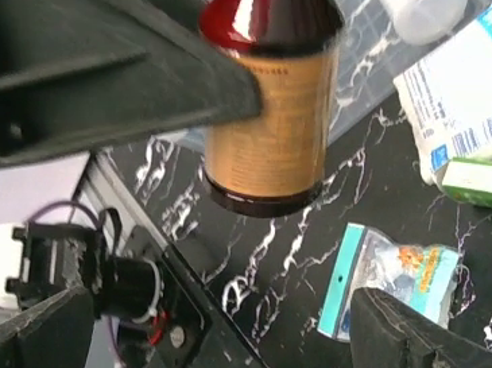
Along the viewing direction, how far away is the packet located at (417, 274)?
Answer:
Approx. 31.1 cm.
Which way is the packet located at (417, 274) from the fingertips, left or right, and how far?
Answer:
Right 10.9 cm.
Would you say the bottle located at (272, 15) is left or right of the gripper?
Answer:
Right.
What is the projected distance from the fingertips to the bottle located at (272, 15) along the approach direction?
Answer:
Approx. 5.5 cm.
